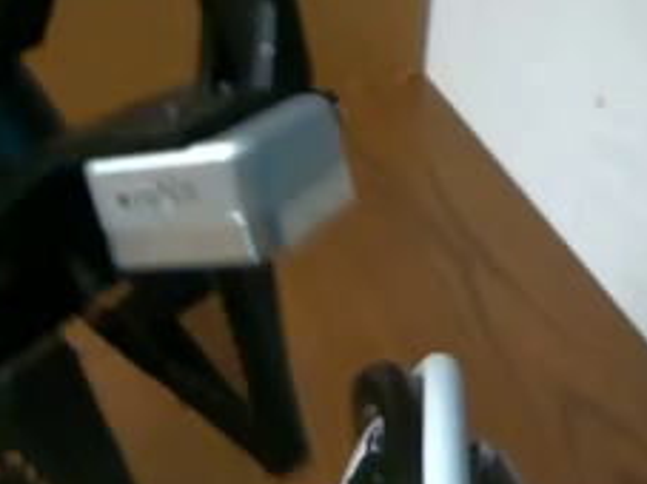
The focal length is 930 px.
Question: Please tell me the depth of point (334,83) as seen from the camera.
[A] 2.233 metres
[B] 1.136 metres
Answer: B

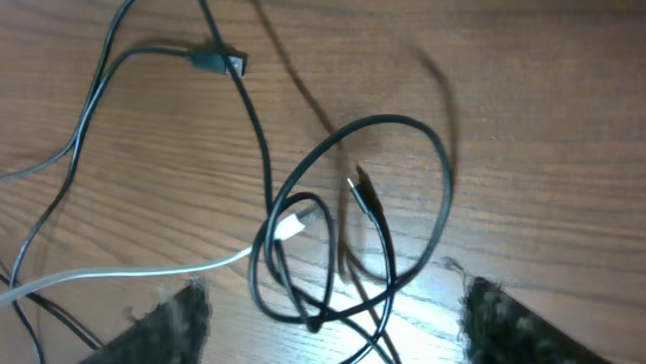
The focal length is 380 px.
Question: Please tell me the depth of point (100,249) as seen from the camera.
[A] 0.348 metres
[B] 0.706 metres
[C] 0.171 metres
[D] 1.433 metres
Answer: A

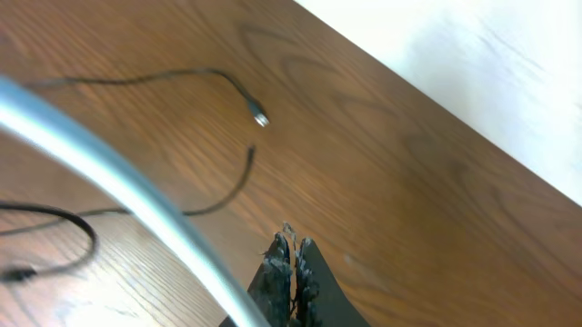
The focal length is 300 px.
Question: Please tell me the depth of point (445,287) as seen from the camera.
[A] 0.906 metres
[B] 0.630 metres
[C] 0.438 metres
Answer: C

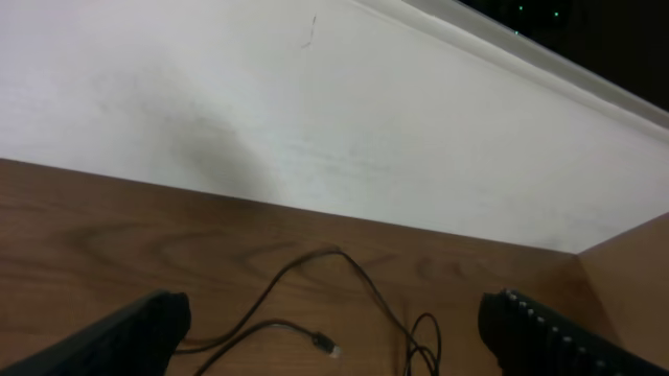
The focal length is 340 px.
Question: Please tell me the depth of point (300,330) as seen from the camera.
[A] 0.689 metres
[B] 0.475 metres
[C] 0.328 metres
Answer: B

